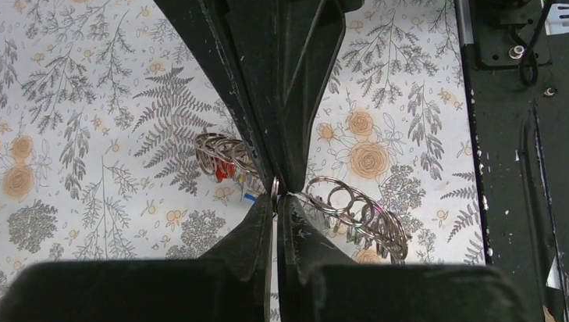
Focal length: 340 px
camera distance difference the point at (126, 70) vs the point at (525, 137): 0.068 meters
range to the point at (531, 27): 0.358 meters
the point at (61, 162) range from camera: 0.397 meters
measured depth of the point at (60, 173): 0.395 meters
